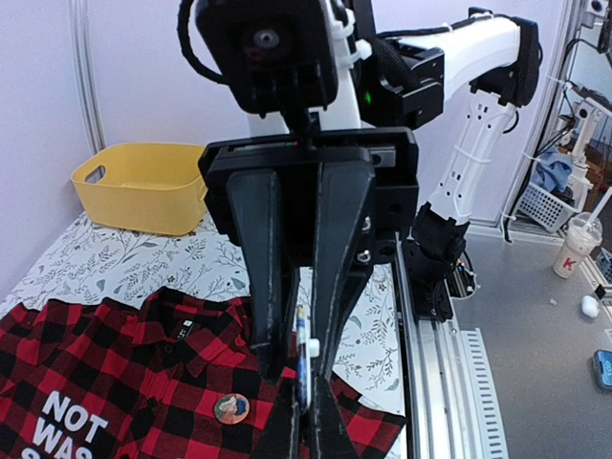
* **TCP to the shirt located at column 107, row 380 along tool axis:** 16.4 cm.
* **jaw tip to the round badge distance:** 31.0 cm.
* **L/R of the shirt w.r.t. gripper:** Left.
